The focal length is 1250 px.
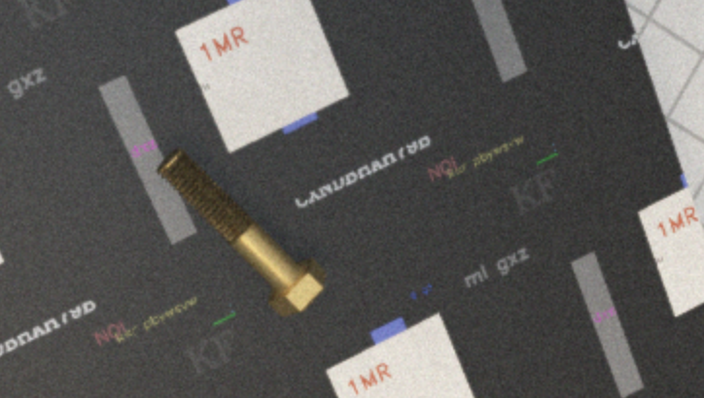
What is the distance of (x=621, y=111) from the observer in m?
0.232

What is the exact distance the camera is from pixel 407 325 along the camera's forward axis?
0.224 meters

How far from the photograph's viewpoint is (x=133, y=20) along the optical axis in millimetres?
203

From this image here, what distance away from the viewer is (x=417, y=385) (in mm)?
226

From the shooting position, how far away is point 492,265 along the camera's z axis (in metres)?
0.228

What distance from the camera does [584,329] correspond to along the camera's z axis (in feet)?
0.772

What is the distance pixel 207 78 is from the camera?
0.683 ft

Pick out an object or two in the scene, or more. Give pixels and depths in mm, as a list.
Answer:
- bolt [246, 235]: 205 mm
- book [98, 309]: 207 mm
